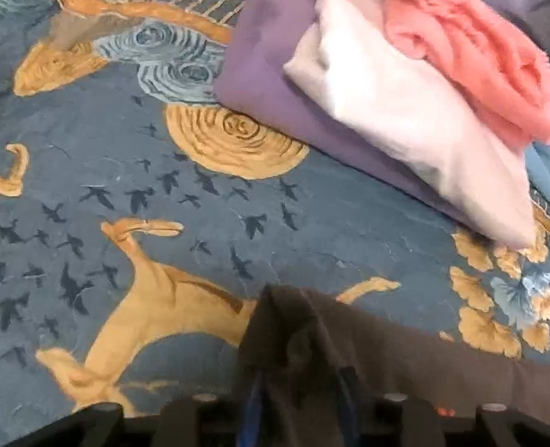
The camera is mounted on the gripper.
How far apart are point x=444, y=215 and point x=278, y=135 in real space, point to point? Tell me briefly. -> Around 135 mm.
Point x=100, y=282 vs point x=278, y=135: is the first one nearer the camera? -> Yes.
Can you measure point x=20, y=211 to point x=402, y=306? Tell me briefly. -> Somewhere around 219 mm.
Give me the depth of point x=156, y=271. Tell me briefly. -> Its depth is about 213 mm.
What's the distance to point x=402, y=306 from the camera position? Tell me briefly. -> It's about 260 mm away.
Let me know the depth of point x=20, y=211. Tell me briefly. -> It's roughly 209 mm from the lens.
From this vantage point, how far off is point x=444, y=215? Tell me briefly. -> The depth is 320 mm.
